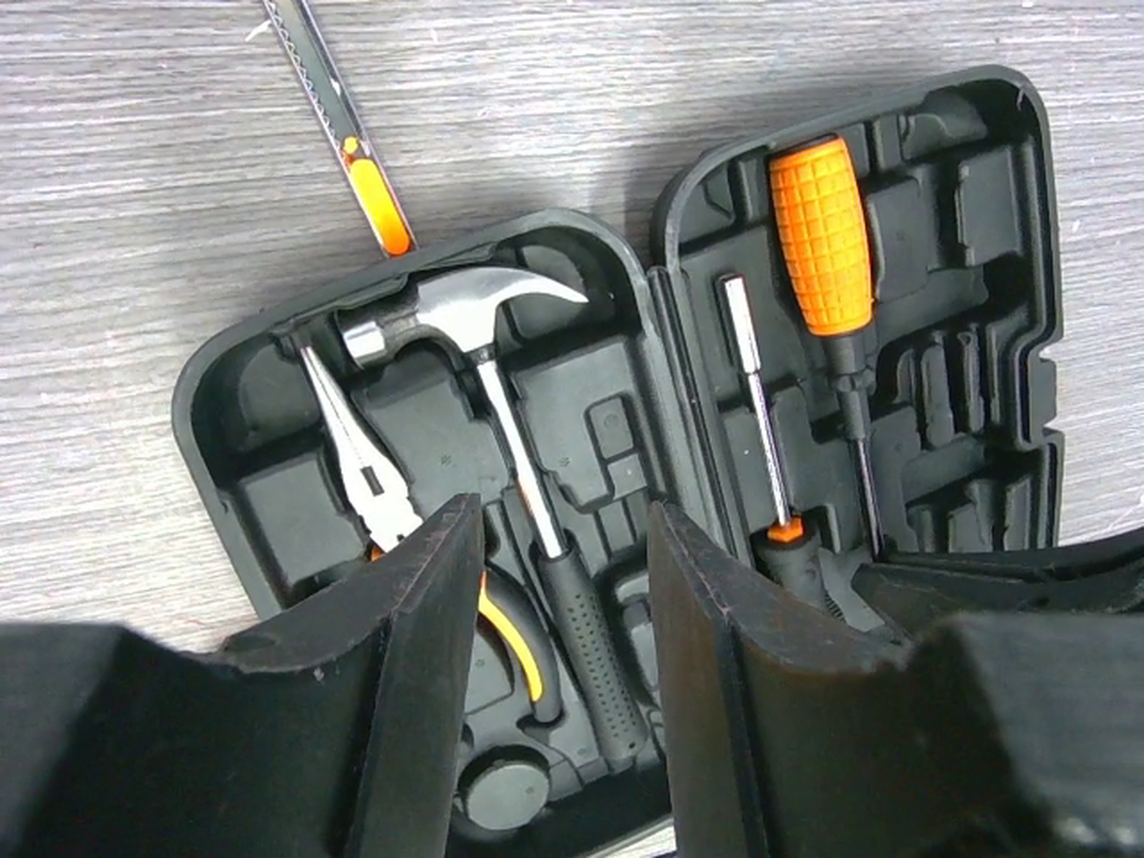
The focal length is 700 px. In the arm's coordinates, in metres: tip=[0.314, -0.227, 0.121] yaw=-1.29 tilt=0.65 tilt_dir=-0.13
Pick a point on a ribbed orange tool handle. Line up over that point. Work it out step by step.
Ribbed orange tool handle: at (819, 215)
Going straight down, the gripper lands at: (491, 412)
Error right in the picture ≈ 0.106 m
Error up in the picture ≈ 0.062 m
Picture right, in the arm's axes = (cos(yaw), sin(yaw)) = (cos(-1.29), sin(-1.29)) = (0.277, -0.961)
Picture up, in the arm's axes = (-sin(yaw), cos(yaw)) = (0.961, 0.277)
Move = error right * picture right + error up * picture up = 0.106 * (0.277, -0.961) + 0.062 * (0.961, 0.277) = (0.089, -0.085) m
Target = tip + move = (0.314, -0.227) + (0.089, -0.085) = (0.403, -0.312) m
Distance to move = sqrt(0.089^2 + (-0.085)^2) = 0.123 m
Lined up to begin with (within 0.02 m)? 0.123 >= 0.02, so no
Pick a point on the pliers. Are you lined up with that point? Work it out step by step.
Pliers: at (376, 487)
Going straight down, the gripper lands at: (491, 412)
Error right in the picture ≈ -0.037 m
Error up in the picture ≈ -0.024 m
Picture right, in the arm's axes = (cos(yaw), sin(yaw)) = (cos(-1.29), sin(-1.29)) = (0.277, -0.961)
Picture up, in the arm's axes = (-sin(yaw), cos(yaw)) = (0.961, 0.277)
Move = error right * picture right + error up * picture up = -0.037 * (0.277, -0.961) + (-0.024) * (0.961, 0.277) = (-0.033, 0.029) m
Target = tip + move = (0.314, -0.227) + (-0.033, 0.029) = (0.281, -0.198) m
Distance to move = sqrt((-0.033)^2 + 0.029^2) = 0.044 m
Lined up (within 0.02 m)? 0.044 >= 0.02, so no
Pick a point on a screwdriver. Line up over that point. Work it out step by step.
Screwdriver: at (789, 546)
Going straight down, the gripper lands at: (491, 412)
Error right in the picture ≈ 0.114 m
Error up in the picture ≈ -0.060 m
Picture right, in the arm's axes = (cos(yaw), sin(yaw)) = (cos(-1.29), sin(-1.29)) = (0.277, -0.961)
Picture up, in the arm's axes = (-sin(yaw), cos(yaw)) = (0.961, 0.277)
Move = error right * picture right + error up * picture up = 0.114 * (0.277, -0.961) + (-0.060) * (0.961, 0.277) = (-0.026, -0.126) m
Target = tip + move = (0.314, -0.227) + (-0.026, -0.126) = (0.288, -0.353) m
Distance to move = sqrt((-0.026)^2 + (-0.126)^2) = 0.129 m
Lined up to begin with (within 0.02 m)? 0.129 >= 0.02, so no
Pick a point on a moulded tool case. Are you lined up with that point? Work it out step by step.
Moulded tool case: at (633, 406)
Going straight down, the gripper lands at: (491, 412)
Error right in the picture ≈ 0.048 m
Error up in the picture ≈ 0.000 m
Picture right, in the arm's axes = (cos(yaw), sin(yaw)) = (cos(-1.29), sin(-1.29)) = (0.277, -0.961)
Picture up, in the arm's axes = (-sin(yaw), cos(yaw)) = (0.961, 0.277)
Move = error right * picture right + error up * picture up = 0.048 * (0.277, -0.961) + 0.000 * (0.961, 0.277) = (0.013, -0.046) m
Target = tip + move = (0.314, -0.227) + (0.013, -0.046) = (0.327, -0.273) m
Distance to move = sqrt(0.013^2 + (-0.046)^2) = 0.048 m
Lined up (within 0.02 m)? 0.048 >= 0.02, so no
